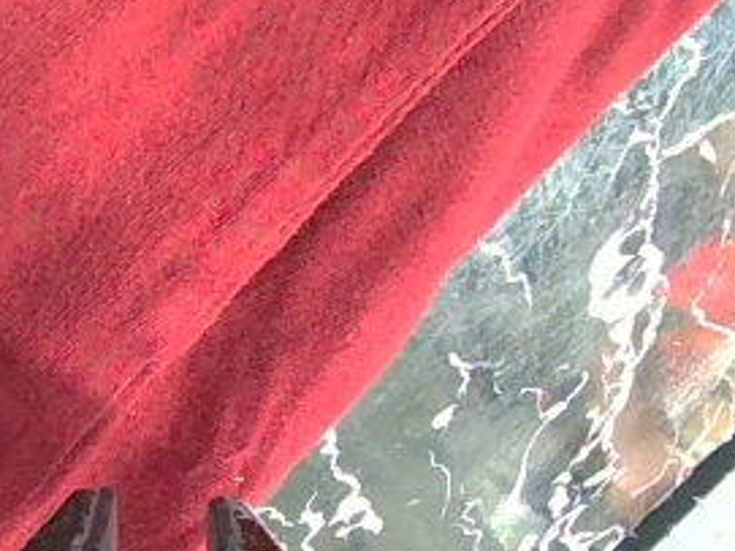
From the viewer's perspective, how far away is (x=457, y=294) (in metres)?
0.231

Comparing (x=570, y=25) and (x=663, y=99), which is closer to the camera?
(x=570, y=25)

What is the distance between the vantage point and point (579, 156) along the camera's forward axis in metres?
0.235

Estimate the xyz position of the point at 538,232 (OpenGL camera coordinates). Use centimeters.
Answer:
(3.6, 0.9, -24.1)

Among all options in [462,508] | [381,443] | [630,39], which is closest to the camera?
[630,39]

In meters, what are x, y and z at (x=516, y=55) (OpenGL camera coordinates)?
(0.021, 0.032, -0.168)

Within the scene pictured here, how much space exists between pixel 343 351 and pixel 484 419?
0.114 m

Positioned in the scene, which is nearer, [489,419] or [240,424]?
[240,424]

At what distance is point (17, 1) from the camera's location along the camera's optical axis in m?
0.112

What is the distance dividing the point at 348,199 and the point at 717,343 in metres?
0.237

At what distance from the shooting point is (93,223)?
135 mm

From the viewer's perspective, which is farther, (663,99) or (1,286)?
(663,99)

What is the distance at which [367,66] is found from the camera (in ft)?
0.492

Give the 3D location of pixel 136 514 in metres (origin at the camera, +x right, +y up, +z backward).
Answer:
(-0.038, -0.039, -0.169)

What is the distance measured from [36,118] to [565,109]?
107mm

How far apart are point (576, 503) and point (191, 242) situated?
25.4 centimetres

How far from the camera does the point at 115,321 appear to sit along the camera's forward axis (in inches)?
5.61

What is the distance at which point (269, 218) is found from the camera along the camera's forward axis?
0.150 metres

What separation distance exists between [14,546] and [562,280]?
154mm

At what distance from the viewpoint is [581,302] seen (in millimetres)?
277

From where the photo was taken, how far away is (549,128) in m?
0.200

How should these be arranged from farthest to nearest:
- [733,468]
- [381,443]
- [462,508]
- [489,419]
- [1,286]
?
1. [733,468]
2. [462,508]
3. [489,419]
4. [381,443]
5. [1,286]

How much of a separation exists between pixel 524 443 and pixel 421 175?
0.154 metres
